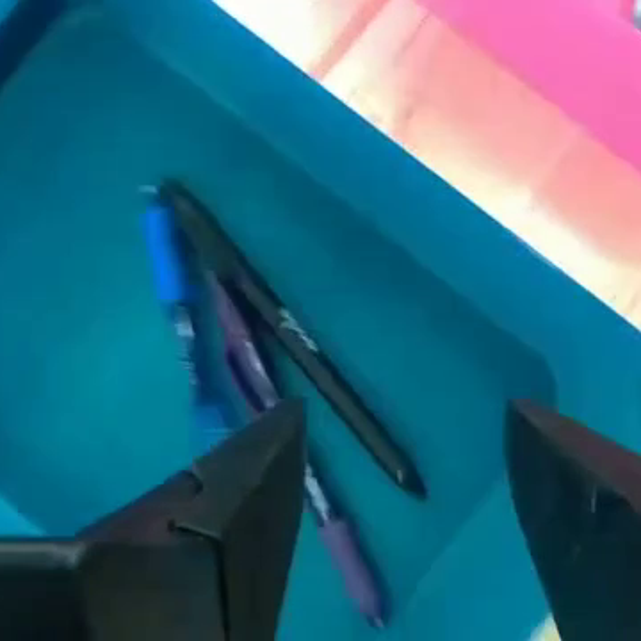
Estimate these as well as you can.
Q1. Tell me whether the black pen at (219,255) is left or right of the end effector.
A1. left

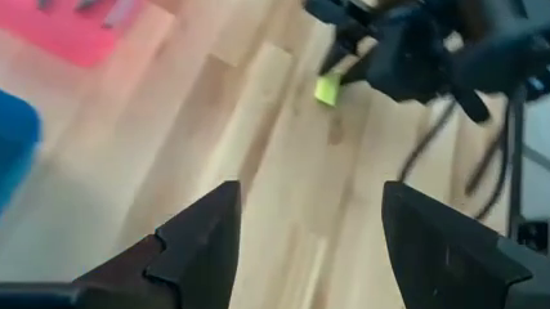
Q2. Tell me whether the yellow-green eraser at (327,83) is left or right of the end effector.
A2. right

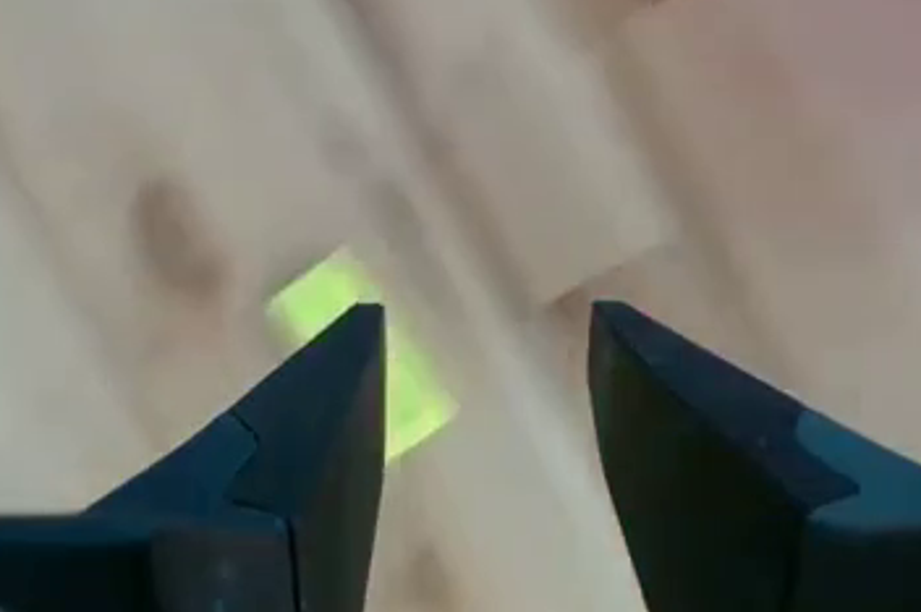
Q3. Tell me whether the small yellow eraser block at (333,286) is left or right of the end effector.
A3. left

